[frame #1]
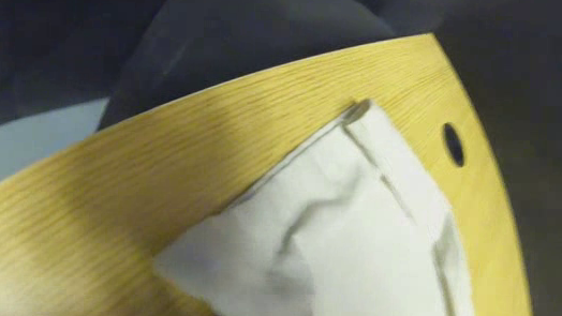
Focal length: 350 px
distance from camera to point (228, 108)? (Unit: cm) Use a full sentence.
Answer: In camera coordinates, point (228, 108) has a depth of 17.7 cm.
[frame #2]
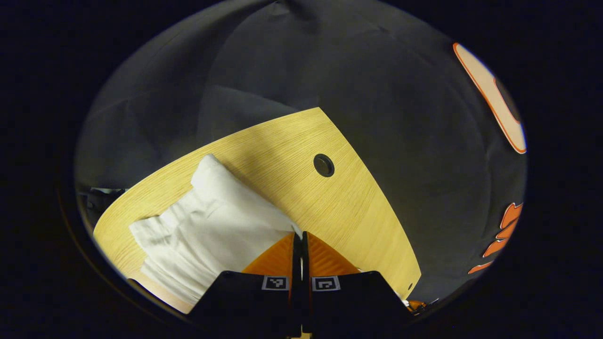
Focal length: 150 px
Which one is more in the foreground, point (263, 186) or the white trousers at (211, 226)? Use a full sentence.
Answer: Out of point (263, 186) and the white trousers at (211, 226), closest to the camera is the white trousers at (211, 226).
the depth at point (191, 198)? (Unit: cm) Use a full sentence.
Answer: Seen from the camera, point (191, 198) lies at a depth of 16.6 cm.
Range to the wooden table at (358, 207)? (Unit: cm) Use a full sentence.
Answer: From the viewpoint of this photo, the wooden table at (358, 207) is 35.0 cm away.
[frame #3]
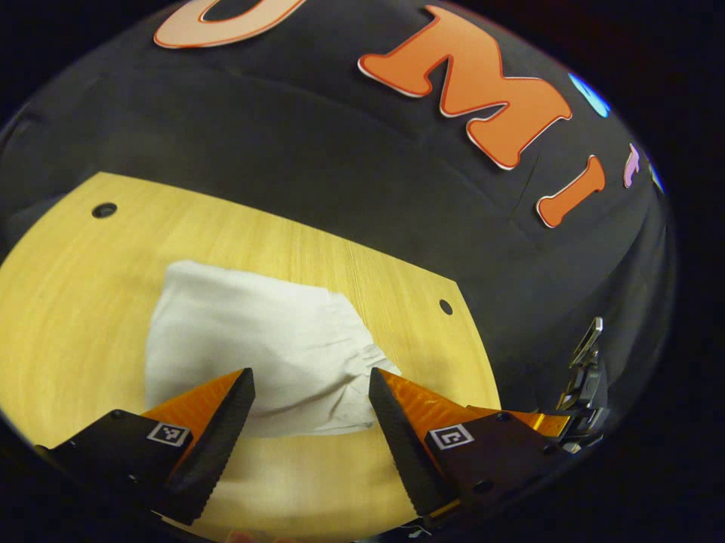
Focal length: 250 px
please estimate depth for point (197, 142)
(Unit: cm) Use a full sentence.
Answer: The depth at point (197, 142) is 28.4 cm.
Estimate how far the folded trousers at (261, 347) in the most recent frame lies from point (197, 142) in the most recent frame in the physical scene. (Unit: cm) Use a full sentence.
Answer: The 3D distance between point (197, 142) in the most recent frame and the folded trousers at (261, 347) in the most recent frame comes to 39.4 cm.
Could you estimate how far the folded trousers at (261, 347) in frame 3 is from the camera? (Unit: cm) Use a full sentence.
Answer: The depth at the folded trousers at (261, 347) in frame 3 is 26.2 cm.
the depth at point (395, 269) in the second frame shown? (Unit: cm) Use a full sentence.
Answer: The distance between the lens and point (395, 269) in the second frame shown is 35.0 cm.
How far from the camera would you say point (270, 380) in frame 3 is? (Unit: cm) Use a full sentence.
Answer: The distance between the lens and point (270, 380) in frame 3 is 23.6 cm.
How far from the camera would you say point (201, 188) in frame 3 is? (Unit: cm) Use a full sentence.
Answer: From the lens, point (201, 188) in frame 3 is about 36.9 cm away.
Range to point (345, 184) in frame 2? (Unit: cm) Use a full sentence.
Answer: Point (345, 184) in frame 2 lies at roughly 35.5 cm from the camera.
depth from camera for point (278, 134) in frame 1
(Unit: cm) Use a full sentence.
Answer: Seen from the camera, point (278, 134) in frame 1 lies at a depth of 19.3 cm.
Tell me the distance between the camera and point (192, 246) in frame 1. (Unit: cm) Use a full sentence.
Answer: Point (192, 246) in frame 1 has a depth from the camera of 13.5 cm.
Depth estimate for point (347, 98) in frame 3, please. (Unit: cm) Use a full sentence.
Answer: Seen from the camera, point (347, 98) in frame 3 lies at a depth of 27.5 cm.
